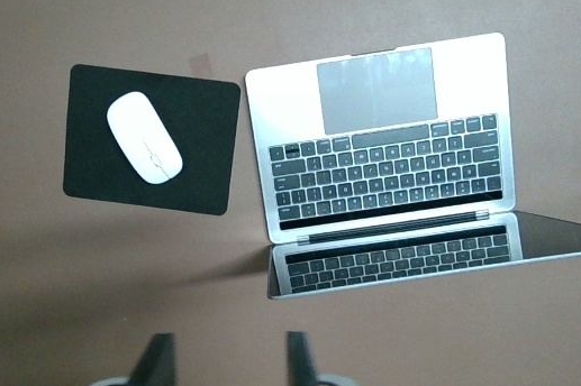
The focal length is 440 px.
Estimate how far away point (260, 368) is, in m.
0.57
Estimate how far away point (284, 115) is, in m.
0.52
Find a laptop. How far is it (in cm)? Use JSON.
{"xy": [384, 158], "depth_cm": 52.1}
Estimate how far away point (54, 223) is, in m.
0.55
